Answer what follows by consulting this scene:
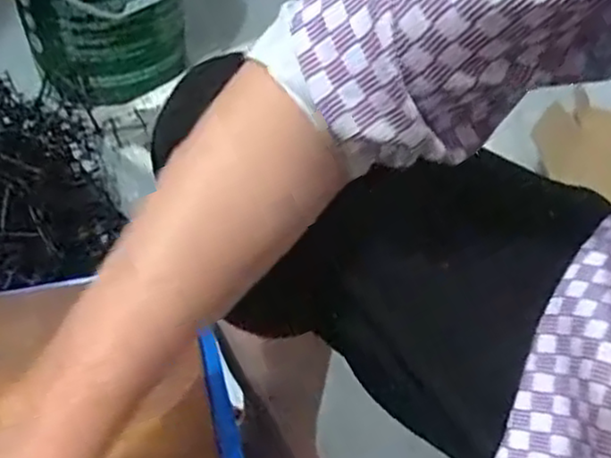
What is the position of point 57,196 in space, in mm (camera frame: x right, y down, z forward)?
(-319, -40, 889)

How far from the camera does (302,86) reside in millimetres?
316

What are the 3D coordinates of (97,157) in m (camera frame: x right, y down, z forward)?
(-0.280, -0.094, 0.937)

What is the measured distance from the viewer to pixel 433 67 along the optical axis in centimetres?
29.6

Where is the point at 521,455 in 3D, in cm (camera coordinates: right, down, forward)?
(11.5, 12.3, 38.3)

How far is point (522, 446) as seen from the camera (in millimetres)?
384

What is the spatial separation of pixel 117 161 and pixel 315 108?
0.68 m

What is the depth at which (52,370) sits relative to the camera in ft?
0.98

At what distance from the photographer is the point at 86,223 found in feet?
2.99

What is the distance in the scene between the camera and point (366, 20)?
294 mm

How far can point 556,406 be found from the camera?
1.234ft

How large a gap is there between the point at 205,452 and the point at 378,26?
0.813 ft

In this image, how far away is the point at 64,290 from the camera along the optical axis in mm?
488

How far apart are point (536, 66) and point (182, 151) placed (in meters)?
0.16

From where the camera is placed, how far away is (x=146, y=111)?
93.7cm
